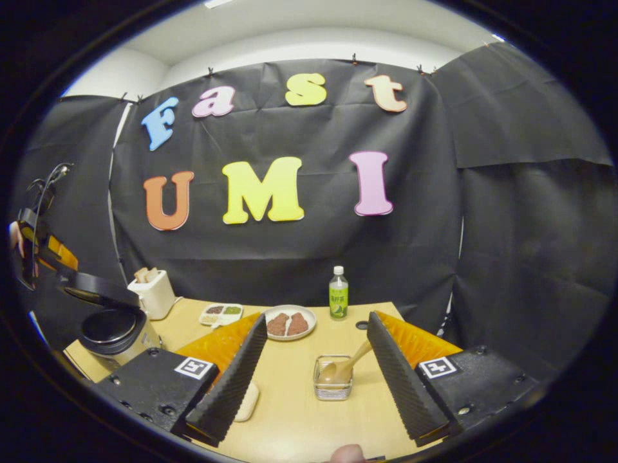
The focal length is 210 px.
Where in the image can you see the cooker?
[114,334]

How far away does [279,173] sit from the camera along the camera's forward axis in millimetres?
853

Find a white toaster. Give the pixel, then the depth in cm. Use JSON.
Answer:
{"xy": [154, 292], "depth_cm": 57.1}

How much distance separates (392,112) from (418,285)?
3.194 feet

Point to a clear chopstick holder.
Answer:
[333,380]

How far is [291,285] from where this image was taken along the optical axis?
875 millimetres

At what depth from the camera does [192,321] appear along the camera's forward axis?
61.4 centimetres

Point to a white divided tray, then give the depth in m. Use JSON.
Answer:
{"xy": [222, 314], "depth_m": 0.679}

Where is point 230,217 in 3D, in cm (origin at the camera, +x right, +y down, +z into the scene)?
(-34.6, -7.0, 85.9)

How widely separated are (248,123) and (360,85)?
618 millimetres

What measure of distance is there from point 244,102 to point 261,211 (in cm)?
64.9

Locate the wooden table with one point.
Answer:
(288, 421)

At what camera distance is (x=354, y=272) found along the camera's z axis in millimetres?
867

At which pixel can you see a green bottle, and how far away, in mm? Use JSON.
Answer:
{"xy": [339, 294], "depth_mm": 624}

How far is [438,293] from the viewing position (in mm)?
846

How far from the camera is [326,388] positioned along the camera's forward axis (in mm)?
284

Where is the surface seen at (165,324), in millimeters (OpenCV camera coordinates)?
(-551, 395, 566)

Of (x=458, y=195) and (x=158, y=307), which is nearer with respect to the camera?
(x=158, y=307)

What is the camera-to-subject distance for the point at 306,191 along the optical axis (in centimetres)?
85.7

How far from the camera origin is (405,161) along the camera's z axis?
81.1 cm

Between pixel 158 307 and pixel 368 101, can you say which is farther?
pixel 368 101

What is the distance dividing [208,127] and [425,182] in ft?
3.547

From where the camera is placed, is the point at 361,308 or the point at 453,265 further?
the point at 453,265
